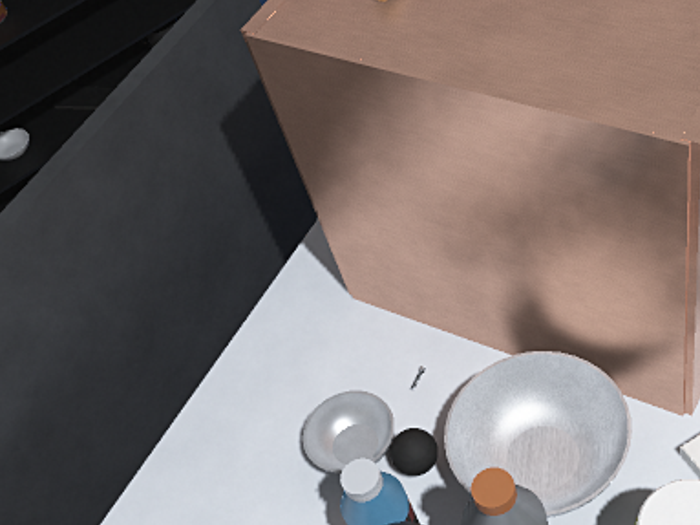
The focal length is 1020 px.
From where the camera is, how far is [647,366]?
2.796 ft

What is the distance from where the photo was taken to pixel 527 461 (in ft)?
2.918

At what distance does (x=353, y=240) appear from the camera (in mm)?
968

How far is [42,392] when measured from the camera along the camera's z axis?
40.10 inches

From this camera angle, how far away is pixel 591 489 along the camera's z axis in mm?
841

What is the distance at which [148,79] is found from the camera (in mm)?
1032

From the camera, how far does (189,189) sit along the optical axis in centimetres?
112.3

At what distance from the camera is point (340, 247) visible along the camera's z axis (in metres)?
0.993

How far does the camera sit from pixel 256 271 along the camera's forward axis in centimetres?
126.6

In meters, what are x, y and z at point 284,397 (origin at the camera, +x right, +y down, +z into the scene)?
(-0.063, 0.132, 1.006)
